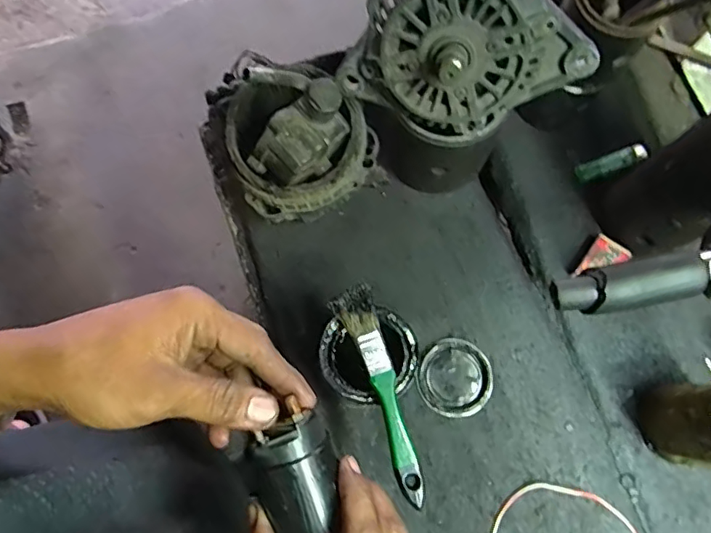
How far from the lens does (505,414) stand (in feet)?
1.787

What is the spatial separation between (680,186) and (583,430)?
0.811 feet

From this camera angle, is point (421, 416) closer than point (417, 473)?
No

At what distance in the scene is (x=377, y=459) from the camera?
54.2 cm

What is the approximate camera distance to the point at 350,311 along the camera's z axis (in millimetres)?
450

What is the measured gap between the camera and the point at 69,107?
1614mm

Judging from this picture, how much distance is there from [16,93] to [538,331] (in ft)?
5.450

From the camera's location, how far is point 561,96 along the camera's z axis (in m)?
0.559

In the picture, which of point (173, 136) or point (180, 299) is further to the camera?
point (173, 136)

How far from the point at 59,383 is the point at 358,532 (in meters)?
0.171

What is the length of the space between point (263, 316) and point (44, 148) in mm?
1336

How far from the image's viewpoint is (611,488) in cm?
52.6

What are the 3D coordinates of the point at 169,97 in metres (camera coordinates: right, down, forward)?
(-0.567, -0.514, 1.648)

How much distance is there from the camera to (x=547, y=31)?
39.8cm

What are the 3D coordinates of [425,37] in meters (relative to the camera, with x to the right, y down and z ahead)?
(0.052, -0.171, 0.405)

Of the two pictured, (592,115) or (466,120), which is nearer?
(466,120)

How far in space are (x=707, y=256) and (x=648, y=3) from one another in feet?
0.686

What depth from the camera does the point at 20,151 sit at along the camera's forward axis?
156.6 cm

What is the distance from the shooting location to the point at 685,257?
32.9cm

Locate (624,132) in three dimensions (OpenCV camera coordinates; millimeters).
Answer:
(300, -149, 608)

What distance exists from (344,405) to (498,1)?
0.386 meters

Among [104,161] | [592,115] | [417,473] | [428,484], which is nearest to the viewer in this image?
[417,473]

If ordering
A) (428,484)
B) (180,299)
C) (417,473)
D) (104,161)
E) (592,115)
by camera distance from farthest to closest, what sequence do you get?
(104,161) > (592,115) > (428,484) > (417,473) > (180,299)
